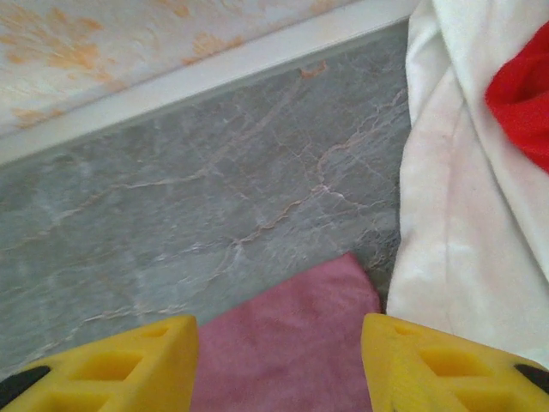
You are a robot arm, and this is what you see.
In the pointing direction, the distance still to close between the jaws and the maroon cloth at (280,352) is 4.4 cm.
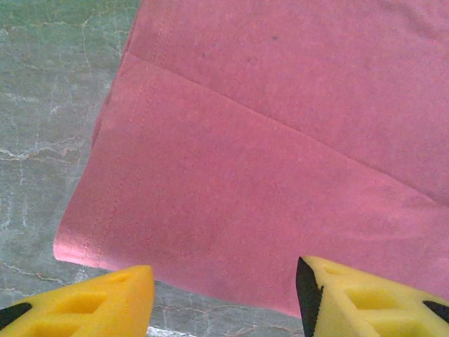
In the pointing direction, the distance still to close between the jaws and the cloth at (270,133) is 10.1 cm.
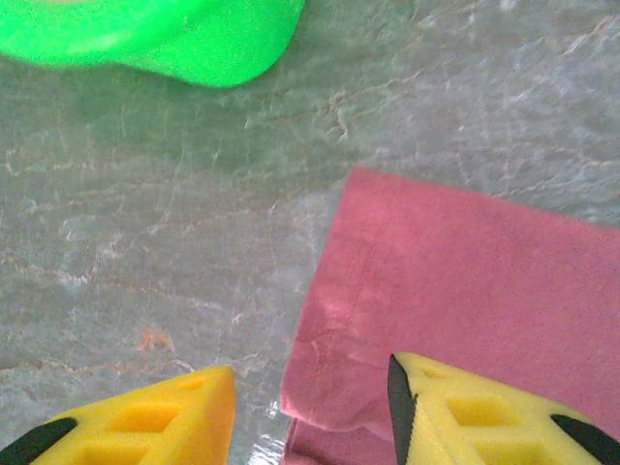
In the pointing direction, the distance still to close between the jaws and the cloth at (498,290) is 5.9 cm.
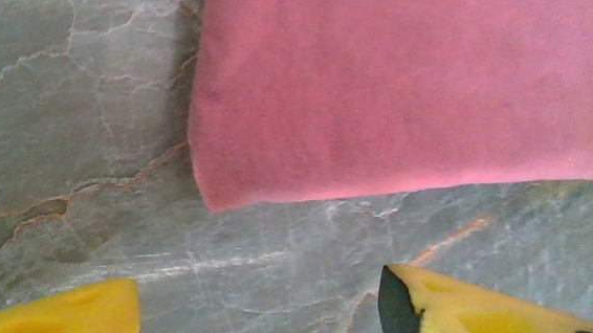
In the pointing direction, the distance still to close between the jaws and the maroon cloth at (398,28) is 6.4 cm.
